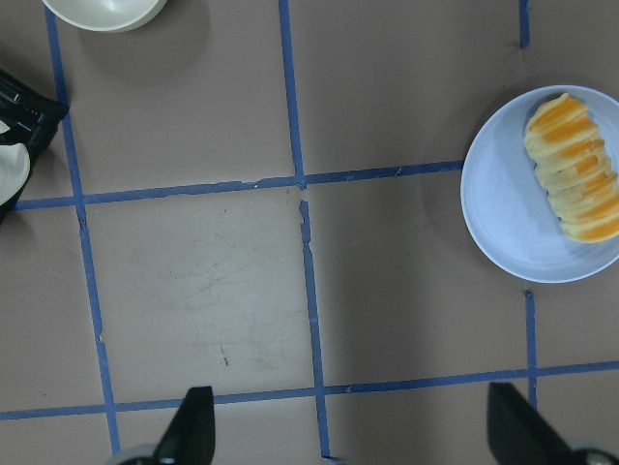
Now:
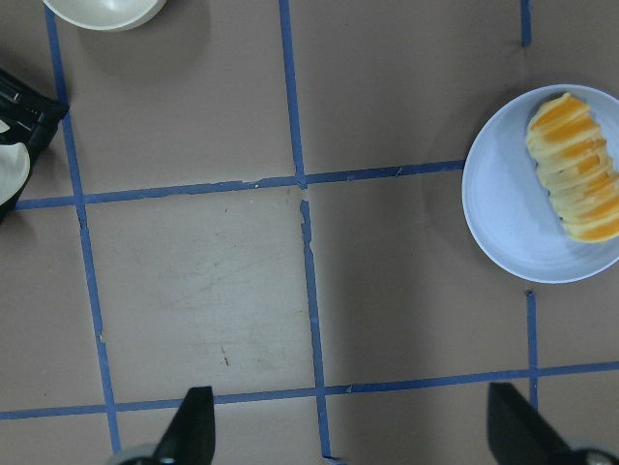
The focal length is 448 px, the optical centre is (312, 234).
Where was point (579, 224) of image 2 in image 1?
[578, 224]
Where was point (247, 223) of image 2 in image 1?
[246, 223]
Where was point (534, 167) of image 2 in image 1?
[532, 167]
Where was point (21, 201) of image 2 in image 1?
[21, 201]
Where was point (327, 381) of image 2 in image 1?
[326, 381]
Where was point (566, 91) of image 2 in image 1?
[564, 92]
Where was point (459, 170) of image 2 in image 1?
[458, 170]
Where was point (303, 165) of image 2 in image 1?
[302, 165]
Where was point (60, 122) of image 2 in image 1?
[60, 123]
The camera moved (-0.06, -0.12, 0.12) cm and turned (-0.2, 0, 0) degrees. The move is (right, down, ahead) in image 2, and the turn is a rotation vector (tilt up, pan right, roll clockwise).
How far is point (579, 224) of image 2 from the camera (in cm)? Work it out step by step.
In image 1: (578, 224)
Lens distortion: small
With the camera's turn undone = (578, 224) rotated by (0.2, 0, 0) degrees = (578, 222)
Disparity in y = 222 - 224 = -2 px, too small to triangulate
Estimated depth: about 44.6 cm
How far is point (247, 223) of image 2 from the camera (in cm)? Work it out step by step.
In image 1: (246, 223)
Lens distortion: small
With the camera's turn undone = (246, 223) rotated by (0.2, 0, 0) degrees = (246, 221)
Disparity in y = 221 - 223 = -2 px, too small to triangulate
Estimated depth: about 48.5 cm
